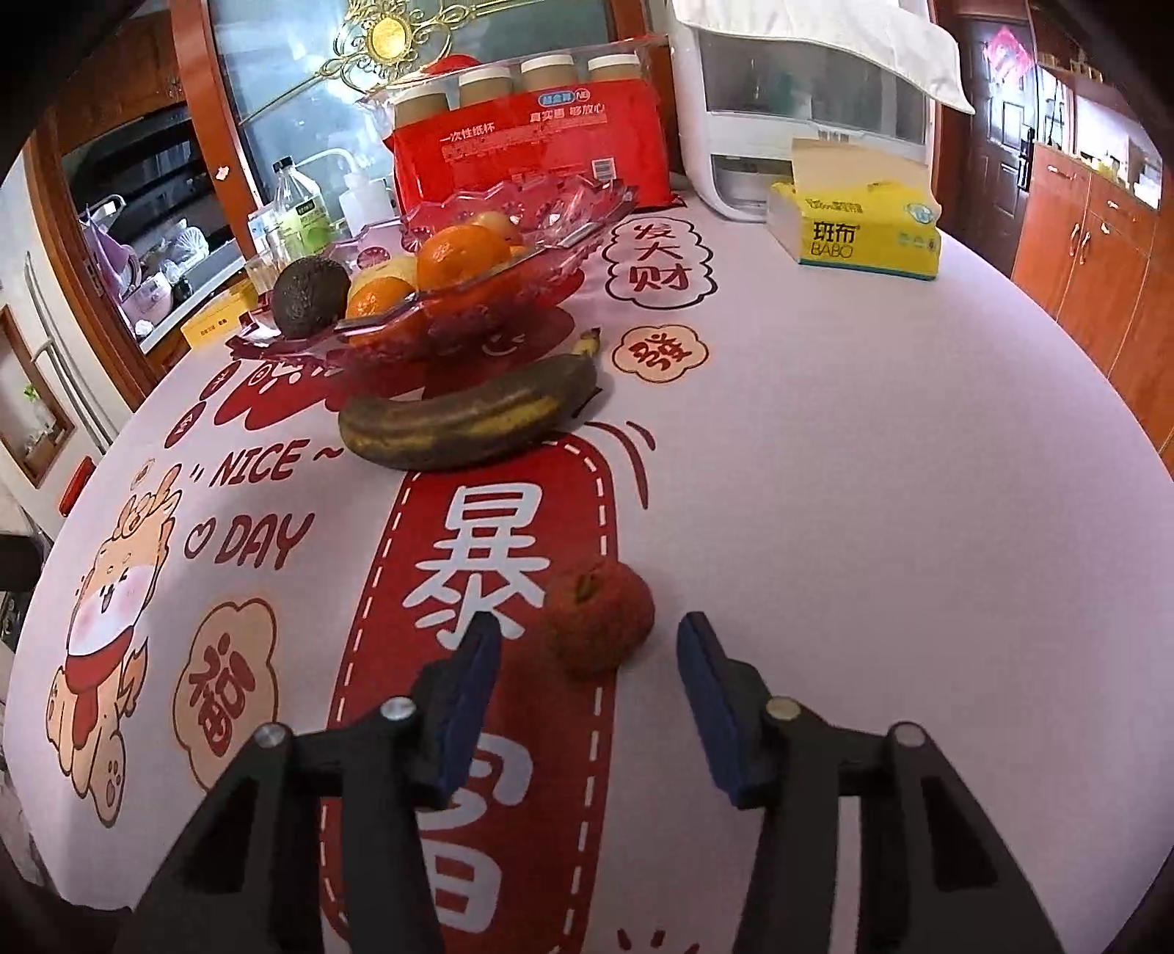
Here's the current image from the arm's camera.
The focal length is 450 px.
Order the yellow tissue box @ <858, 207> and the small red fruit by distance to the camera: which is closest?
That's the small red fruit.
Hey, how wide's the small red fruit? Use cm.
Something like 3.0 cm.
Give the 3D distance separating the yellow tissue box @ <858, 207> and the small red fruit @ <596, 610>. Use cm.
About 34.7 cm apart.
